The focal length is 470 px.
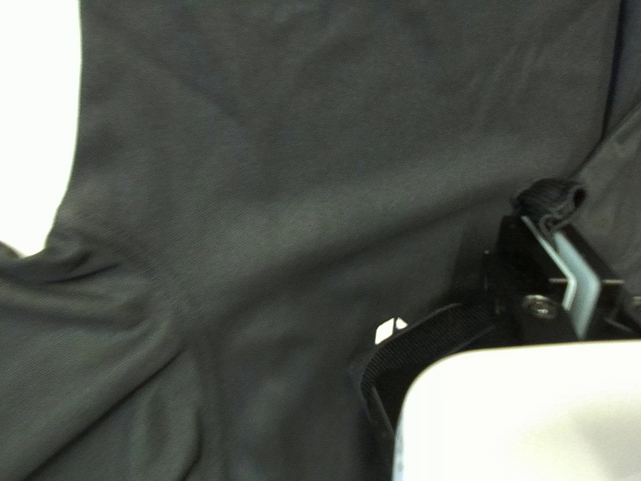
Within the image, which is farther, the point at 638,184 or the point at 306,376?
the point at 638,184

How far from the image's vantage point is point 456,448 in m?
0.063

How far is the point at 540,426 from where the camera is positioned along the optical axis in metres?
0.064

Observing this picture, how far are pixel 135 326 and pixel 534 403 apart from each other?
171mm

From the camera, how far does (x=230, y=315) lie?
210mm

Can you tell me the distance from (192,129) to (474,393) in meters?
0.154

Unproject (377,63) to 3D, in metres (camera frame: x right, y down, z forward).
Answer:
(0.025, -0.077, 0.203)

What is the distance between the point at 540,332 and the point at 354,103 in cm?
13.5

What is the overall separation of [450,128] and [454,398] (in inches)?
6.90

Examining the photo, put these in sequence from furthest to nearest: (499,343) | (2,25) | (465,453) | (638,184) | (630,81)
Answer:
1. (638,184)
2. (630,81)
3. (2,25)
4. (499,343)
5. (465,453)

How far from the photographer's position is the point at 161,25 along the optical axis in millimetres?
174

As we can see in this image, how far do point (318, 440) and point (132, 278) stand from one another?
126mm

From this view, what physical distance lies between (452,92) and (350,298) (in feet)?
0.358

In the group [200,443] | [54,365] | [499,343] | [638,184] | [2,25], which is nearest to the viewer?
[499,343]

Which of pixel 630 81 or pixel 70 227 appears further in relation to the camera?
pixel 630 81

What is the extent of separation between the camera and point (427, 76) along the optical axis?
21.2 centimetres

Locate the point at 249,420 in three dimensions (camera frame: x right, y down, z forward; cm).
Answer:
(-3.4, 8.7, 22.8)

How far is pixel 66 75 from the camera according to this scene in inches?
6.68

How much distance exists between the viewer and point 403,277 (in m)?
0.235

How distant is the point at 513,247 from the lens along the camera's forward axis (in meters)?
0.141

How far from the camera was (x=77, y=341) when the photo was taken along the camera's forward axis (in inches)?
7.70

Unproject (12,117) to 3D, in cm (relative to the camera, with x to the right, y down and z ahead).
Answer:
(-10.6, -4.2, 16.8)

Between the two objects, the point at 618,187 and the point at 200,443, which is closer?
the point at 200,443
